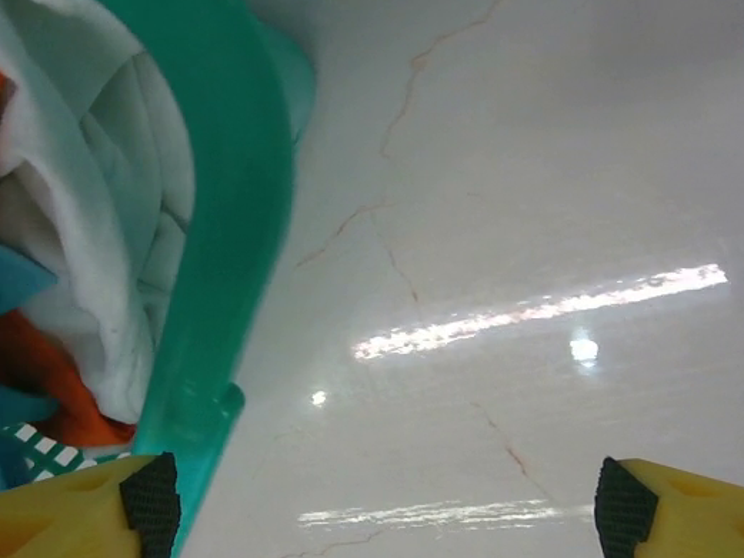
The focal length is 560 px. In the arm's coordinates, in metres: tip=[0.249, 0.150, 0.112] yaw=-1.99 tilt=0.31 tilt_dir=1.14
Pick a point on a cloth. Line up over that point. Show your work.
Cloth: at (76, 173)
Spot straight below the gripper: (482, 256)
Error right in the picture ≈ -0.096 m
Error up in the picture ≈ 0.035 m
Picture right, in the arm's axes = (cos(yaw), sin(yaw)) = (cos(-1.99), sin(-1.99)) = (-0.407, -0.913)
Picture up, in the arm's axes = (-sin(yaw), cos(yaw)) = (0.913, -0.407)
Move = error right * picture right + error up * picture up = -0.096 * (-0.407, -0.913) + 0.035 * (0.913, -0.407) = (0.071, 0.073) m
Target = tip + move = (0.249, 0.150) + (0.071, 0.073) = (0.320, 0.223) m
Length of the move = sqrt(0.071^2 + 0.073^2) = 0.102 m
Lined up already (within 0.02 m)? 0.102 >= 0.02, so no
